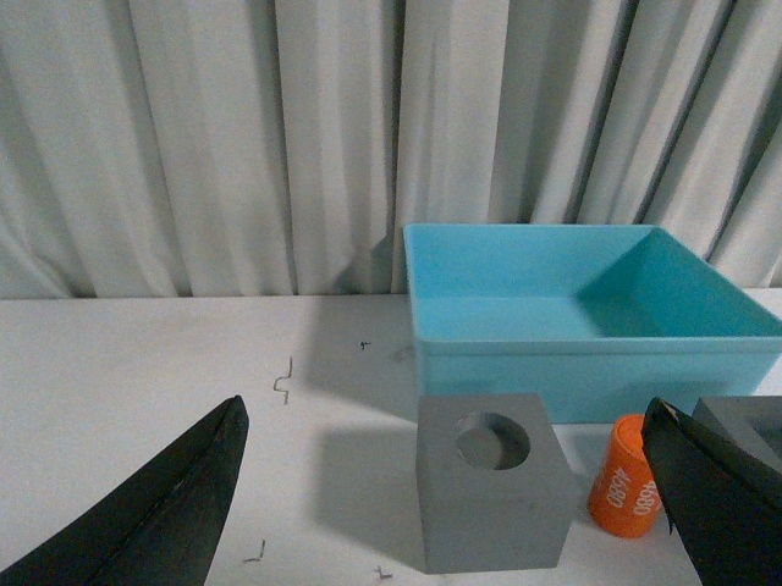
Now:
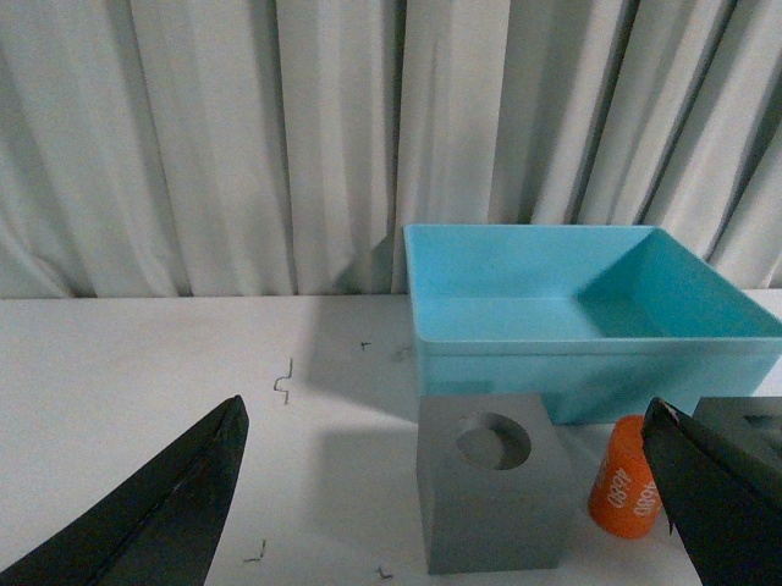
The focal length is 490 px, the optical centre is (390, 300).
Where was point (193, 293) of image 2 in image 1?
[193, 293]
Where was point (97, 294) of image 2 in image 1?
[97, 295]
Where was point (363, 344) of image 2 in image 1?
[363, 344]
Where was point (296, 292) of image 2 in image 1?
[296, 292]
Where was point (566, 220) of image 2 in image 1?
[566, 219]
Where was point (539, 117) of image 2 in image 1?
[538, 117]
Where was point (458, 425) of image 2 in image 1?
[457, 425]
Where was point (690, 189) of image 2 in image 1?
[690, 188]
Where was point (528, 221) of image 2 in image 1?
[528, 221]
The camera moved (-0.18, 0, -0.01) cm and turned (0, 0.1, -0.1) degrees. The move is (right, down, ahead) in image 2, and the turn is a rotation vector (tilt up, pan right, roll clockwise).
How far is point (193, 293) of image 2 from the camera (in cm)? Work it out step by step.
Same point in image 1: (193, 293)
Lens distortion: small
Without the rotation = (193, 293) rotated by (0, -0.1, 0.1) degrees = (192, 293)
Shift in x = 192 − 193 = -1 px, too small to triangulate
Depth by eye ≈ 62.9 cm
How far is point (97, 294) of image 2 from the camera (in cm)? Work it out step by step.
Same point in image 1: (97, 295)
Lens distortion: small
Without the rotation = (97, 295) rotated by (0, -0.1, 0.1) degrees = (96, 294)
Shift in x = 96 − 97 = -1 px, too small to triangulate
Depth by eye ≈ 62.3 cm
